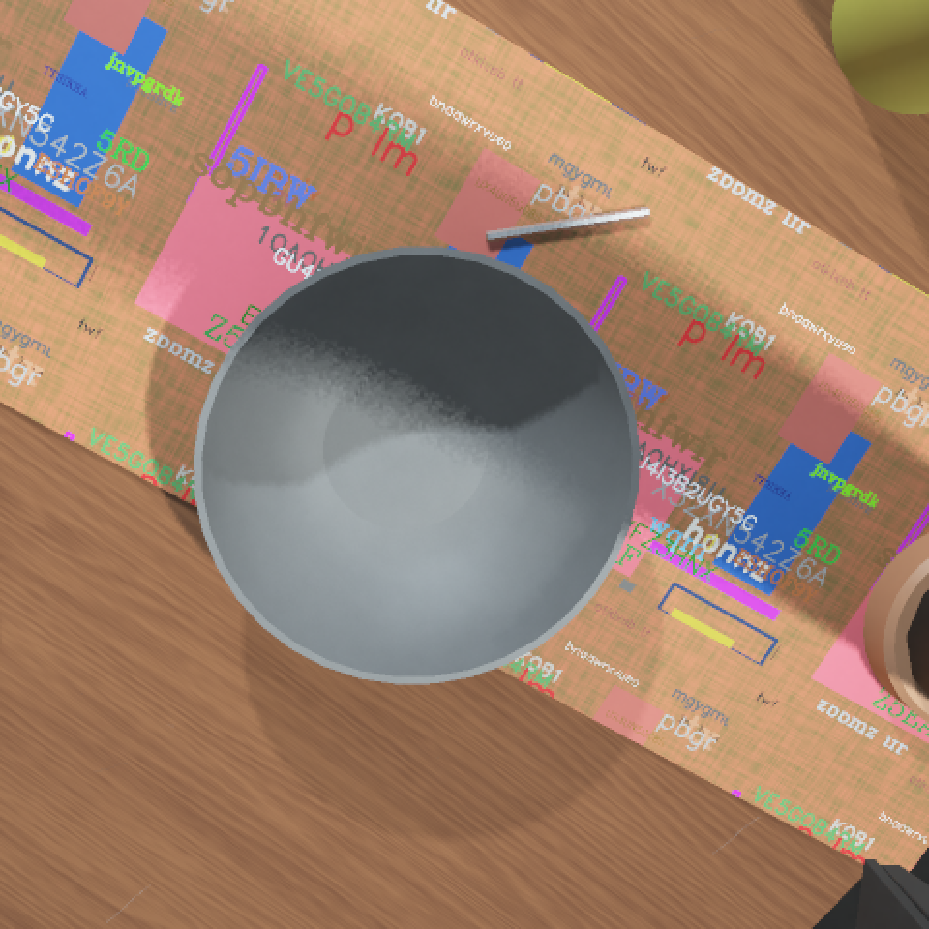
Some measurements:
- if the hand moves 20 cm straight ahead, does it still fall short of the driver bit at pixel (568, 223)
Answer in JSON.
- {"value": true}
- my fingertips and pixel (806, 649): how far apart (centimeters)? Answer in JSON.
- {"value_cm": 40.7}
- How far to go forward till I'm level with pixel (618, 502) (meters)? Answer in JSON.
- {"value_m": 0.293}
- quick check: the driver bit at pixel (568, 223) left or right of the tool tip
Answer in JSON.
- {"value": "right"}
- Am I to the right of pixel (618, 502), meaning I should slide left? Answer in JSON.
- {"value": false}
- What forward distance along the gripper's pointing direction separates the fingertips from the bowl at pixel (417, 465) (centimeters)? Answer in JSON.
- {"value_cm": 33.4}
